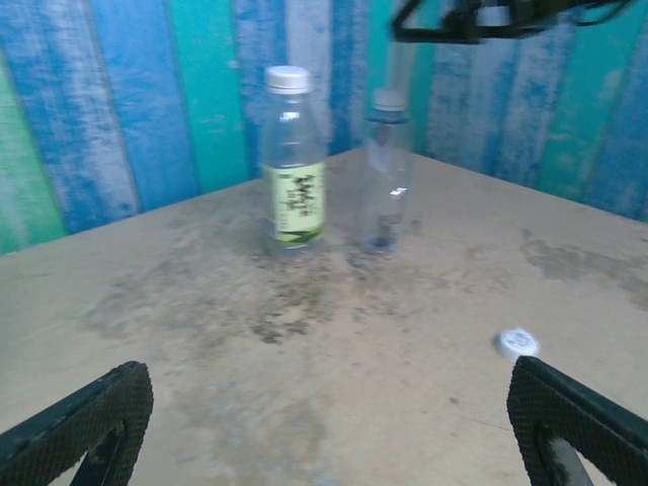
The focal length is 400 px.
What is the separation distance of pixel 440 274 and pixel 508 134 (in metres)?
0.408

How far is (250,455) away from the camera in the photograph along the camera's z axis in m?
0.260

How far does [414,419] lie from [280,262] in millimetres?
231

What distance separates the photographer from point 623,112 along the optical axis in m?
0.572

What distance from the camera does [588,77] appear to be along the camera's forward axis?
588mm

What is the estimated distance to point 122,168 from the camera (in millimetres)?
536

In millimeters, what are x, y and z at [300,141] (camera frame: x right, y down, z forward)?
(-25, -99, 383)

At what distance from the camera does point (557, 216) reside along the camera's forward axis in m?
0.565

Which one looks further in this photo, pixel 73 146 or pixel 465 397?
pixel 73 146

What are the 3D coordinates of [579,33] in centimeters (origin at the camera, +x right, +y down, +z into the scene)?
(37.6, -31.0, 57.8)

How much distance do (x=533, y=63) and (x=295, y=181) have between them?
498mm

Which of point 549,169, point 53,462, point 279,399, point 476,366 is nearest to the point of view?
point 53,462

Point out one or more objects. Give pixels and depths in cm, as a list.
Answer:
- loose cap (516, 341): 33.5 cm
- slim unlabelled bottle (387, 172): 41.8 cm

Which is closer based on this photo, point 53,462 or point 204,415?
point 53,462

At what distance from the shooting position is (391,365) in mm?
327

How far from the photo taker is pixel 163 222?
0.537 metres

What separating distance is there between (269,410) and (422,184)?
47.3 cm

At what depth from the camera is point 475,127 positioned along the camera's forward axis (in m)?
0.751
